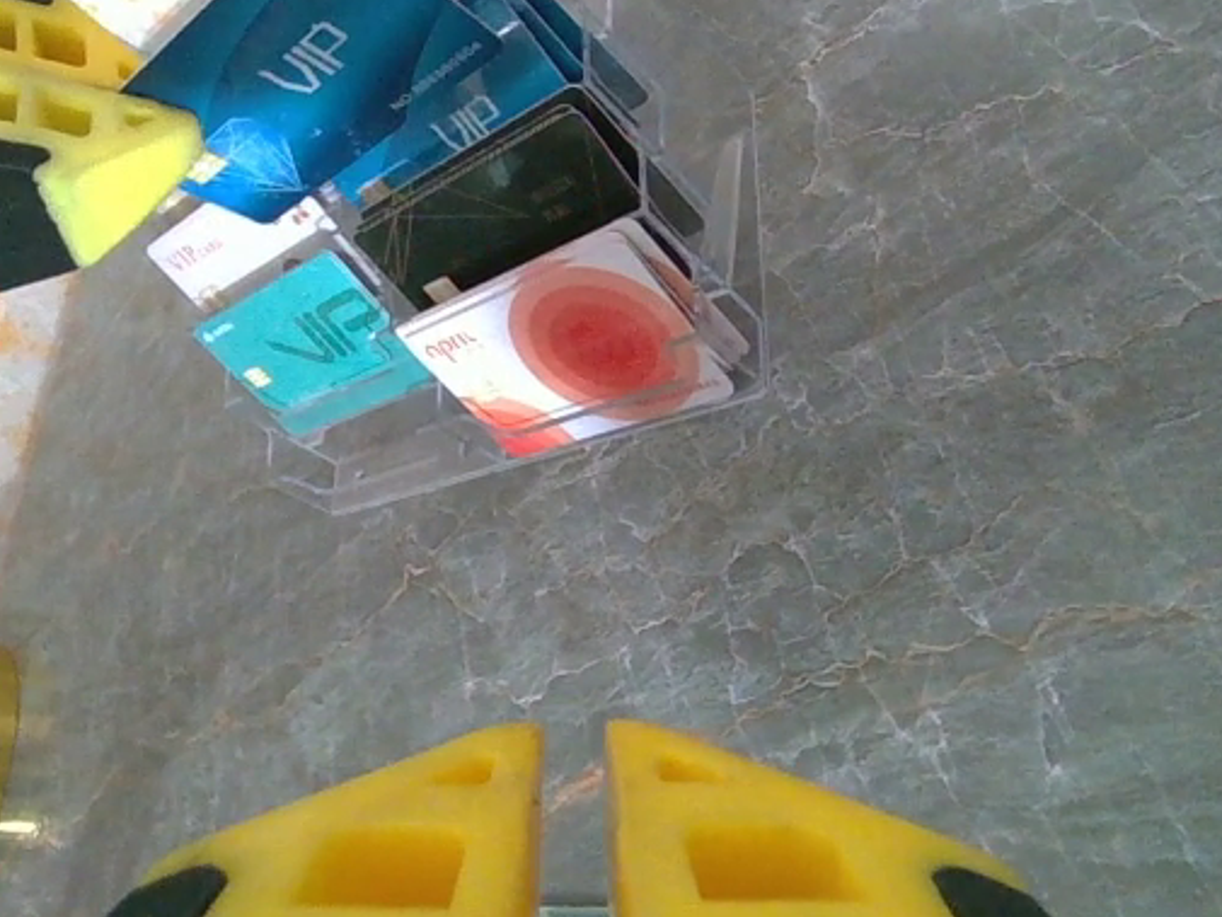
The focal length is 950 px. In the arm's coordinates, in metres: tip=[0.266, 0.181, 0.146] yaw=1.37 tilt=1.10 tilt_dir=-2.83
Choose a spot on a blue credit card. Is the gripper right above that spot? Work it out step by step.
Blue credit card: at (303, 66)
Spot straight below the gripper: (1047, 803)
Gap right in the image ≈ -0.080 m
Gap up in the image ≈ 0.145 m
Image right, in the arm's axes = (cos(yaw), sin(yaw)) = (cos(1.37), sin(1.37)) = (0.199, 0.980)
Image up, in the arm's axes = (-sin(yaw), cos(yaw)) = (-0.980, 0.199)
Move = gap right * image right + gap up * image up = -0.080 * (0.199, 0.980) + 0.145 * (-0.980, 0.199) = (-0.158, -0.050) m
Goal = tip + move = (0.266, 0.181) + (-0.158, -0.050) = (0.108, 0.131) m
Length of the move = sqrt((-0.158)^2 + (-0.050)^2) = 0.166 m
Lined up (within 0.02 m)? 0.166 >= 0.02, so no
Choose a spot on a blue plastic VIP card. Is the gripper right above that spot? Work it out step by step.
Blue plastic VIP card: at (453, 117)
Spot straight below the gripper: (1047, 803)
Gap right in the image ≈ -0.087 m
Gap up in the image ≈ 0.167 m
Image right, in the arm's axes = (cos(yaw), sin(yaw)) = (cos(1.37), sin(1.37)) = (0.199, 0.980)
Image up, in the arm's axes = (-sin(yaw), cos(yaw)) = (-0.980, 0.199)
Move = gap right * image right + gap up * image up = -0.087 * (0.199, 0.980) + 0.167 * (-0.980, 0.199) = (-0.181, -0.052) m
Goal = tip + move = (0.266, 0.181) + (-0.181, -0.052) = (0.085, 0.129) m
Length of the move = sqrt((-0.181)^2 + (-0.052)^2) = 0.188 m
Lined up (within 0.02 m)? 0.188 >= 0.02, so no
